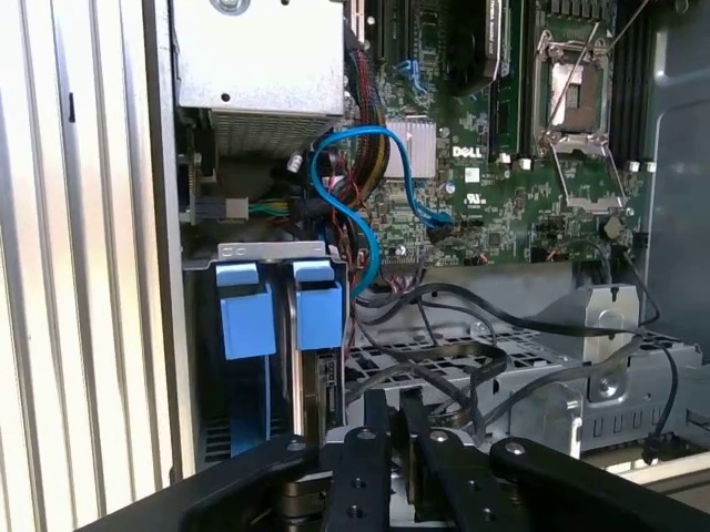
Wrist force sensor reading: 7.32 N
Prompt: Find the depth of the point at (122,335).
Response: Depth: 304 millimeters.

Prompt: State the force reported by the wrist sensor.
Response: 7.32 N

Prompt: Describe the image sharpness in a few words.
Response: Slightly soft and grainy

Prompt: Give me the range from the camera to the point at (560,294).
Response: About 411 millimeters.

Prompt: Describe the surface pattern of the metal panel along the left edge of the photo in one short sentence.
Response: It has long, straight ridges running from top to bottom.

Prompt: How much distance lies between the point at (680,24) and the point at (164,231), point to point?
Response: It comes to 462 millimeters.

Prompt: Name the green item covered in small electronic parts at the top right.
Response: A computer motherboard

